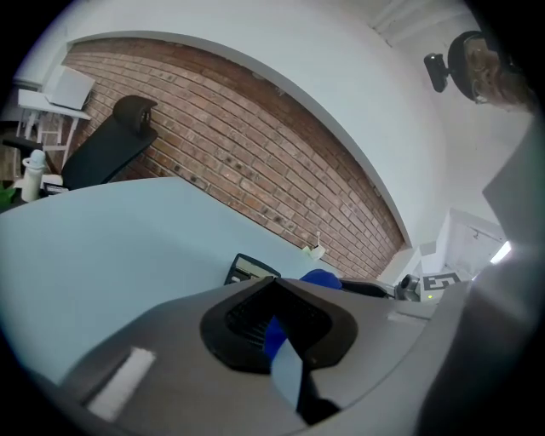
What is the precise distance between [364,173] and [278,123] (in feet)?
2.21

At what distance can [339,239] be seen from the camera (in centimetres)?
88.5

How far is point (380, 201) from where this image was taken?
2.890 feet

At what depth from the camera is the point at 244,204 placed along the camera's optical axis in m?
0.68

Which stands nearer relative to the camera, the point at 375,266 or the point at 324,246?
the point at 324,246

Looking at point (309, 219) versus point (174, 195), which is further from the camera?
point (309, 219)

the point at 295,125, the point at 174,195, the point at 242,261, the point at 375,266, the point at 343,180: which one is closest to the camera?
the point at 242,261

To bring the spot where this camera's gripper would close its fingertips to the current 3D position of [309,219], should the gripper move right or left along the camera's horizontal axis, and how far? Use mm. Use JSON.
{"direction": "right", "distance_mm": 220}

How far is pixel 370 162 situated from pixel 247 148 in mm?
700

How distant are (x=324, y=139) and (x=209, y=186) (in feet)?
2.26

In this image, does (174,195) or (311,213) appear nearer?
(174,195)

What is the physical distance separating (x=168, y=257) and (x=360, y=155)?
92.9cm

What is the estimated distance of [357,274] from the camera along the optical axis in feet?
3.56

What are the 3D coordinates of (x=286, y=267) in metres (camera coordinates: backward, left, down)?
(-0.468, -0.052, 0.194)

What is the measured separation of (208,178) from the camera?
599 millimetres

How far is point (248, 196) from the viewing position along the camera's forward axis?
0.67 meters

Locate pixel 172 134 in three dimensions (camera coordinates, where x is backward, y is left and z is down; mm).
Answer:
(-491, 516, -427)

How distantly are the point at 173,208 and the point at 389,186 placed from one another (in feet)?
3.81

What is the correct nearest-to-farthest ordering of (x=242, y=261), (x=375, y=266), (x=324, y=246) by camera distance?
1. (x=242, y=261)
2. (x=324, y=246)
3. (x=375, y=266)

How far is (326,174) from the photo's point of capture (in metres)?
0.72

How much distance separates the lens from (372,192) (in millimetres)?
837

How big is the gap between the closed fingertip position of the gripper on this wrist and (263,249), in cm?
38.5

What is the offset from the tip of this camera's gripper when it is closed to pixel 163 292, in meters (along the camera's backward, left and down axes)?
(-0.026, 0.167, 0.056)

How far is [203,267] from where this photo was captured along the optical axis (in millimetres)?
233

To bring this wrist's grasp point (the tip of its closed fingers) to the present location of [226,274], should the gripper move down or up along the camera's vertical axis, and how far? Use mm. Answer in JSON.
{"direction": "down", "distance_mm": 73}

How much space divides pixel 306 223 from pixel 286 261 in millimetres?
339

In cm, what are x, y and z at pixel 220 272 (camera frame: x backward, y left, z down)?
(-25.4, 11.2, 12.0)
